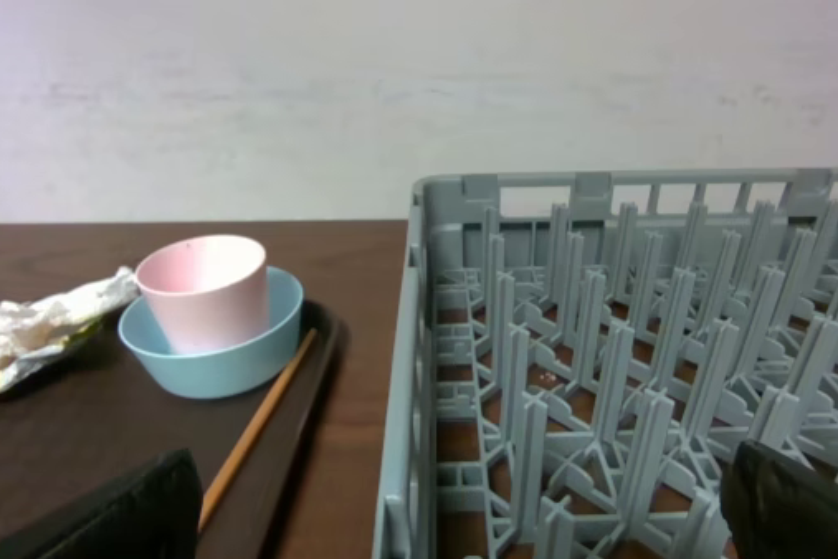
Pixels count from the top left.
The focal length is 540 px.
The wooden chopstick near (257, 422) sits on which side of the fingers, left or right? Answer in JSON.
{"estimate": "left"}
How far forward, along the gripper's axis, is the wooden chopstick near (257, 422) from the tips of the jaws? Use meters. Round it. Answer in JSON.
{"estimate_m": 0.19}
